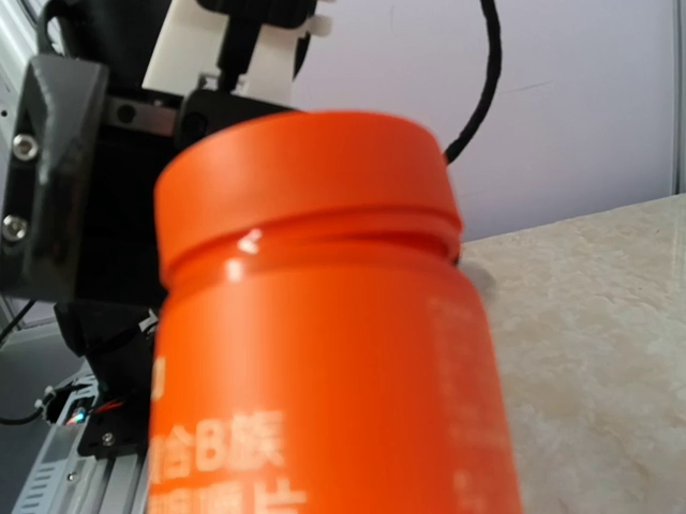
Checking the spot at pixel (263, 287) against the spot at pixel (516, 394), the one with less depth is the spot at pixel (263, 287).
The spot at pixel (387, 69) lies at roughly 65.2 cm from the camera.
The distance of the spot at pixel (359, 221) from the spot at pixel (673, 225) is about 70.4 cm.
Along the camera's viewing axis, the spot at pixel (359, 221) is 6.8 cm out.
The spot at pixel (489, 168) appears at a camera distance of 72.0 cm.
